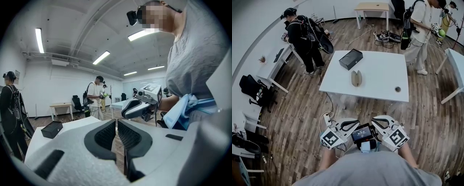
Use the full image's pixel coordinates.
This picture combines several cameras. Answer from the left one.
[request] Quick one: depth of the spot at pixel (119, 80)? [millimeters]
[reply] Close to 5909 mm.
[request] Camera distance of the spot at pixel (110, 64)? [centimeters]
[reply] It's about 414.2 cm away.
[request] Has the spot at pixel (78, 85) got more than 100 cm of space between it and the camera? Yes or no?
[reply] yes
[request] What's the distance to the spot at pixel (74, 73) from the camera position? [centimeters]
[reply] Roughly 278.0 cm.
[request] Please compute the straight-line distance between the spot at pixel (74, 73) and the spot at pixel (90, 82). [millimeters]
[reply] That's roughly 1200 mm.
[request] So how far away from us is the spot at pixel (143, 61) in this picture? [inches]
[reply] The camera is 148.5 in from the spot at pixel (143, 61).
